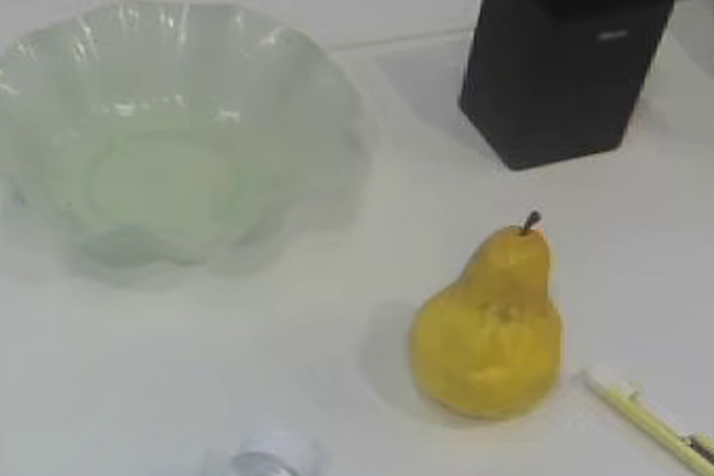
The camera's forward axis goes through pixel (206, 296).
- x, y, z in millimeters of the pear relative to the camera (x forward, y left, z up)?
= (453, -121, -20)
